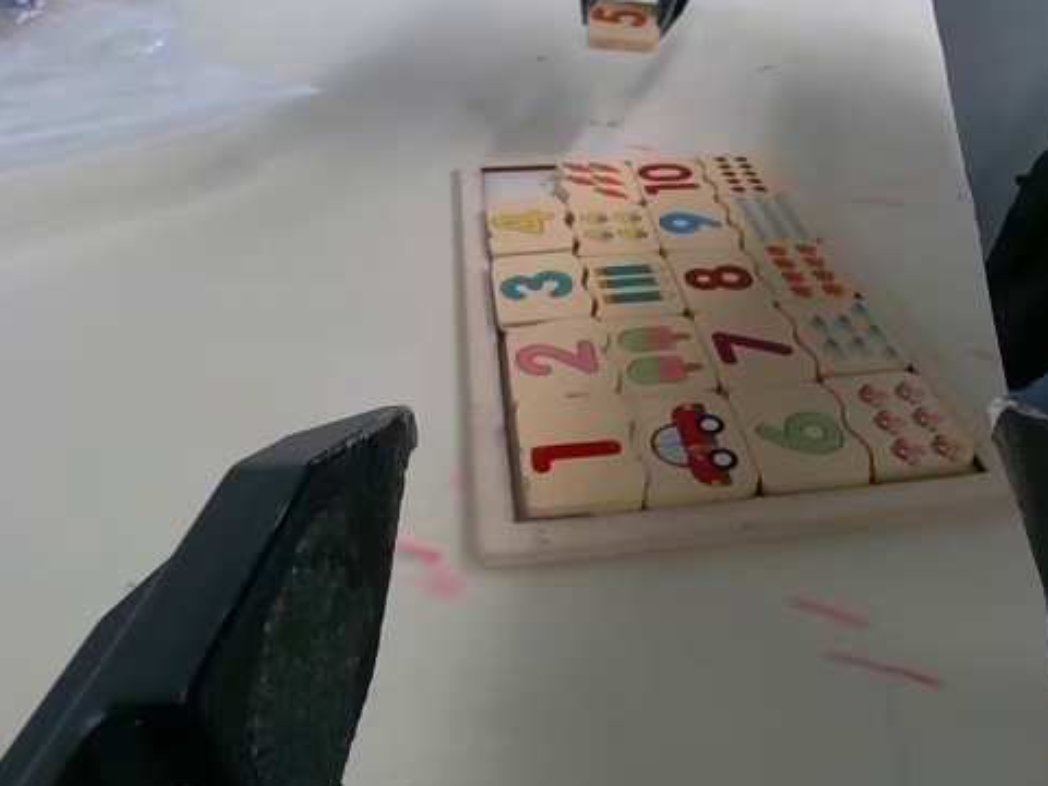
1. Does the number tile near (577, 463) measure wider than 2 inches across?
no
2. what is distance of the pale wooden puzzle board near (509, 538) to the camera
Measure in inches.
roughly 7.3 inches
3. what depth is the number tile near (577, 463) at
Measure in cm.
roughly 20.2 centimeters
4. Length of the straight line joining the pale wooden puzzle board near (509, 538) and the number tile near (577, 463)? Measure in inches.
roughly 1.0 inches
